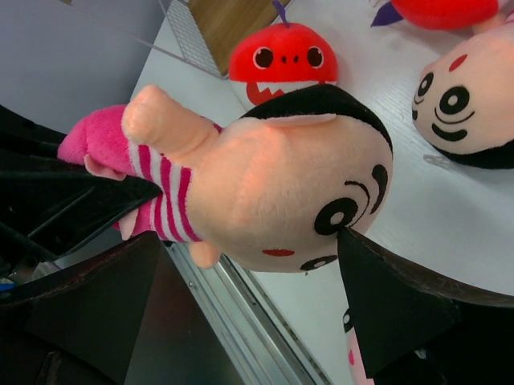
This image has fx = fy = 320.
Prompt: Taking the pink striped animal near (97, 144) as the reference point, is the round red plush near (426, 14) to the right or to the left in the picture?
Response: right

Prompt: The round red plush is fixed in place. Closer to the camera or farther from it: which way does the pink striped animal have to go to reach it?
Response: farther

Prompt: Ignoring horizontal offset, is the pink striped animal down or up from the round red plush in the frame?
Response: down

